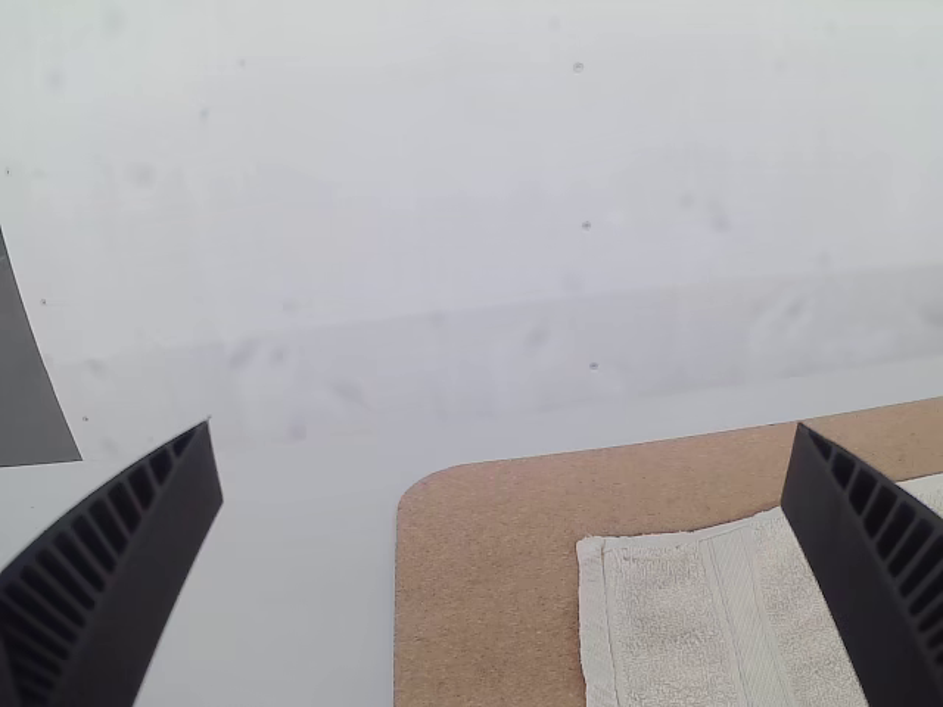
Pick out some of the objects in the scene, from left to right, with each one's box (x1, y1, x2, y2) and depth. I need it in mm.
1. brown cork board: [395, 399, 943, 707], 366 mm
2. white cloth towel: [578, 508, 866, 707], 345 mm

